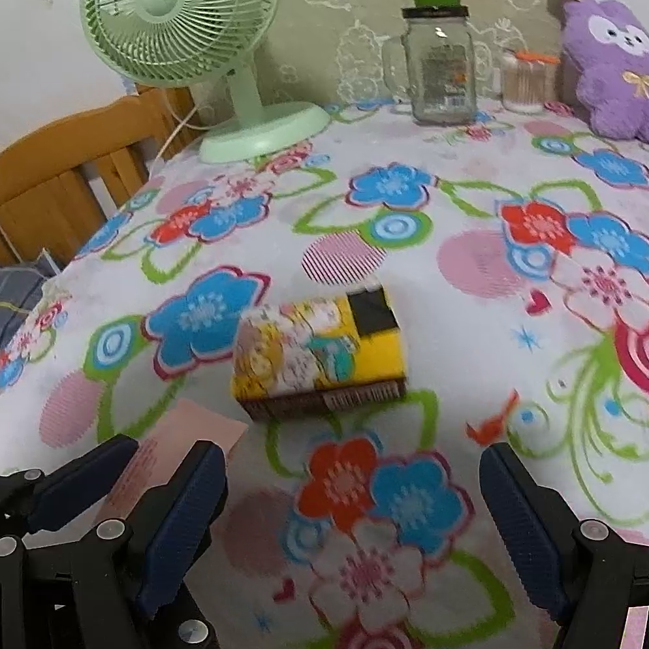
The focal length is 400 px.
<question>Moving the yellow cartoon tissue pack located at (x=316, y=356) horizontally to reach the purple plush toy: right or left?</question>
<answer>right</answer>
<question>Does the yellow cartoon tissue pack have to move farther from or closer to the camera to get to the purple plush toy?</question>
<answer>farther</answer>
<question>To reach the yellow cartoon tissue pack, which is stationary, would the green desk fan move closer to the camera or farther from the camera?</question>
<answer>closer</answer>
<question>For the yellow cartoon tissue pack to end up at the green desk fan, does it shift right or left?</question>
<answer>left</answer>
<question>I'm curious, is the yellow cartoon tissue pack wider than 3.9 centimeters?</question>
<answer>yes</answer>
<question>On the screen, which way vertically is the green desk fan from the yellow cartoon tissue pack? Up or down?</question>
<answer>up</answer>
<question>Which way, up or down in the image, would the yellow cartoon tissue pack have to slide to end up at the purple plush toy?</question>
<answer>up</answer>
